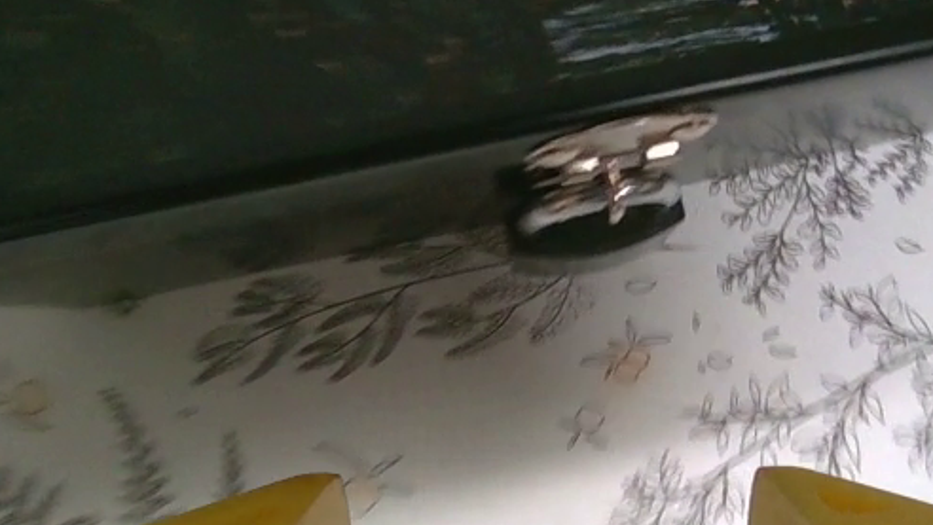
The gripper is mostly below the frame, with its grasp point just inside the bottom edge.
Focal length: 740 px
**Question:** How far to the left or right of where the gripper is pointing is the small shiny padlock near (602, 173)? Use inches.
**Answer:** right by 0.3 inches

**Question:** How far is the small shiny padlock near (602, 173) from the tool's pointing line, up or down, in the wrist camera image? Use inches.
**Answer:** up by 1.4 inches

**Question:** If we only count the gripper's forward direction, how far is the small shiny padlock near (602, 173) from the fingertips? Use inches.
**Answer:** 1.0 inches

